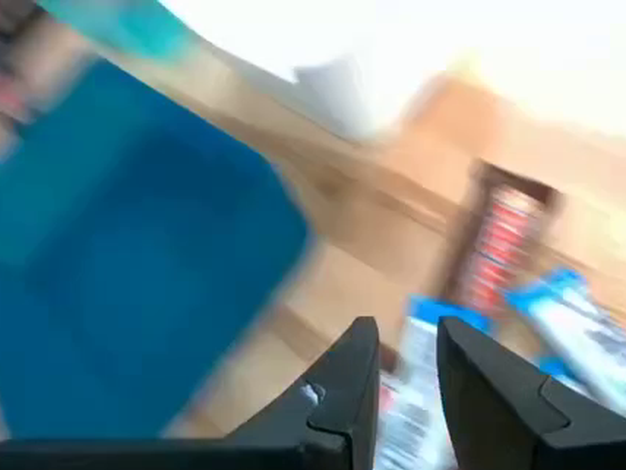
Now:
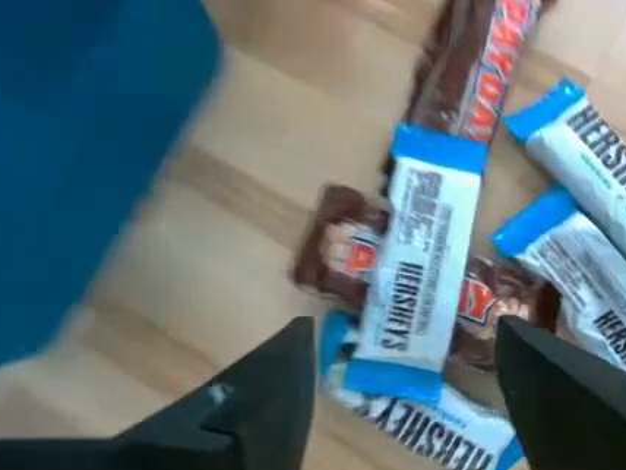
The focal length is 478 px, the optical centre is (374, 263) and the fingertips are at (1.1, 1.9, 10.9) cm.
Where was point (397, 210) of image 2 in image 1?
[408, 361]
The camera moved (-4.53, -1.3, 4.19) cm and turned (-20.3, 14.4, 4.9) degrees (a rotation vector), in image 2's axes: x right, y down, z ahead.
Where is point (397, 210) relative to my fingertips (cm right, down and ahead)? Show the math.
Match in image 1: (408, 361)
Lens distortion: small
Corrected for the turn = (408, 361) rotated by (20.3, -14.4, -4.9) degrees = (287, 191)
Disparity in x = 287 − 397 = -110 px
Pixels from centre = 287 − 374 = -87 px
Depth = (focal length × move right − pixels from centre × move ahead) ÷ disparity = (478 × (-4.53) − (-87) × 4.19) ÷ (-110) = (-2165.34 − (-364.53)) ÷ (-110) = -1800.81 ÷ (-110) = 16.4 cm
Right of the camera = (x − centre x) × depth ÷ focal length = (397 − 374) × 16.4 ÷ 478 = 0.8 cm
Down from the camera = (y − centre y) × depth ÷ focal length = (210 − 263) × 16.4 ÷ 478 = -1.8 cm
Offset = (right, down, depth) − fingertips = (0.8, -1.8, 16.4) − (1.1, 1.9, 10.9) = (-0.3, -3.7, 5.5) cm
Is that point where the fingertips would close? no
